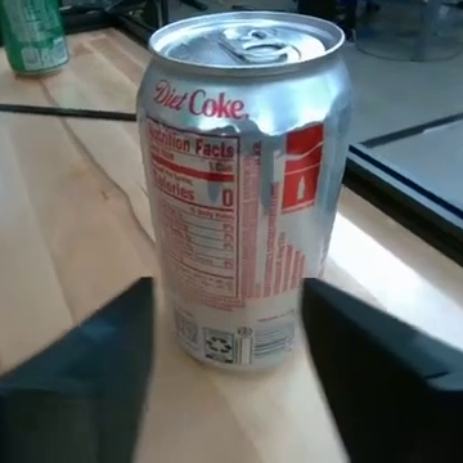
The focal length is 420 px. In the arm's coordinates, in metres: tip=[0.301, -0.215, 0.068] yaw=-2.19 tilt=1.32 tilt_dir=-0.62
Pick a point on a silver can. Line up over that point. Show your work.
Silver can: pixel (243, 98)
Going straight down, the gripper lands at: (232, 435)
Gap right in the picture ≈ 0.002 m
Gap up in the picture ≈ 0.023 m
Picture right, in the arm's axes = (cos(yaw), sin(yaw)) = (cos(-2.19), sin(-2.19)) = (-0.580, -0.814)
Picture up, in the arm's axes = (-sin(yaw), cos(yaw)) = (0.814, -0.580)
Move = gap right × picture right + gap up × picture up = 0.002 × (-0.580, -0.814) + 0.023 × (0.814, -0.580) = (0.018, -0.015) m
Target = tip + move = (0.301, -0.215) + (0.018, -0.015) = (0.319, -0.230) m
Length of the move = √(0.018² + (-0.015)²) = 0.023 m
Already lined up (within 0.02 m)? 0.023 ≥ 0.02, so no
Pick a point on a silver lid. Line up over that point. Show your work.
Silver lid: pixel (257, 40)
Going straight down, the gripper lands at: (232, 435)
Gap right in the picture ≈ 0.007 m
Gap up in the picture ≈ 0.045 m
Picture right, in the arm's axes = (cos(yaw), sin(yaw)) = (cos(-2.19), sin(-2.19)) = (-0.580, -0.814)
Picture up, in the arm's axes = (-sin(yaw), cos(yaw)) = (0.814, -0.580)
Move = gap right × picture right + gap up × picture up = 0.007 × (-0.580, -0.814) + 0.045 × (0.814, -0.580) = (0.033, -0.032) m
Target = tip + move = (0.301, -0.215) + (0.033, -0.032) = (0.334, -0.247) m
Length of the move = √(0.033² + (-0.032)²) = 0.046 m
Already lined up (within 0.02 m)? 0.046 ≥ 0.02, so no
